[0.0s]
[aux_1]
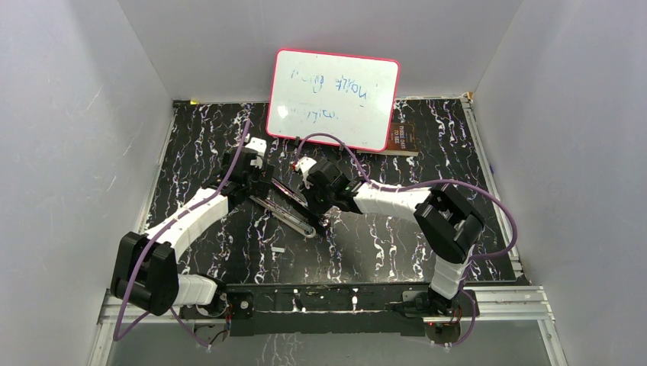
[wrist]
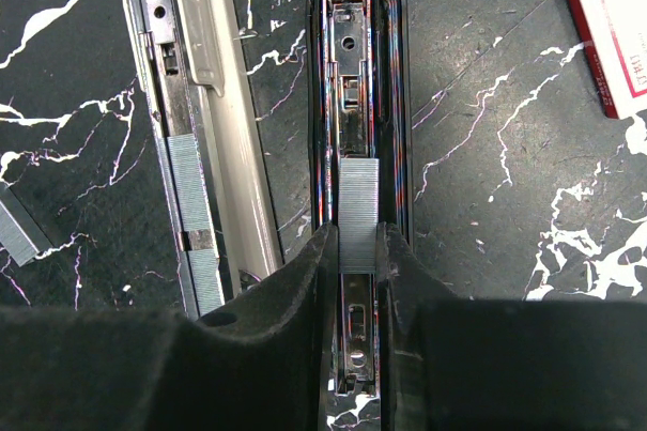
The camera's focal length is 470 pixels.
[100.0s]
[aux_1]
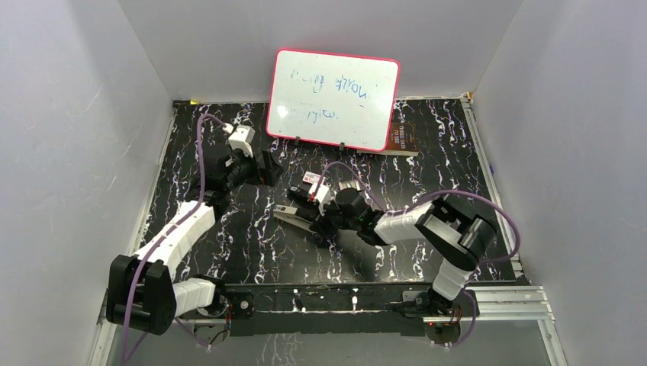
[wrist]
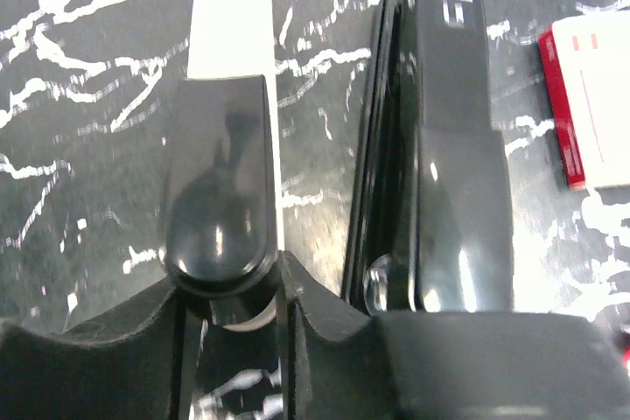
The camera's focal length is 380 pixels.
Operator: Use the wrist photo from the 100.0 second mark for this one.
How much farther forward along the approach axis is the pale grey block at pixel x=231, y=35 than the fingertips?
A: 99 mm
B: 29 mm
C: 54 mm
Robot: C
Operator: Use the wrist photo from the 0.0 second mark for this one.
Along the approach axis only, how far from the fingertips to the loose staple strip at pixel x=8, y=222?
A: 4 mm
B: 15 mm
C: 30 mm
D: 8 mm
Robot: C
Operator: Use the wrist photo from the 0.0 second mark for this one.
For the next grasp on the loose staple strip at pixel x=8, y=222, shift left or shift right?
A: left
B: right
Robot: A
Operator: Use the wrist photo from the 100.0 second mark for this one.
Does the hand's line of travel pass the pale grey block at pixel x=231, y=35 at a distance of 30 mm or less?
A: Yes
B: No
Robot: B
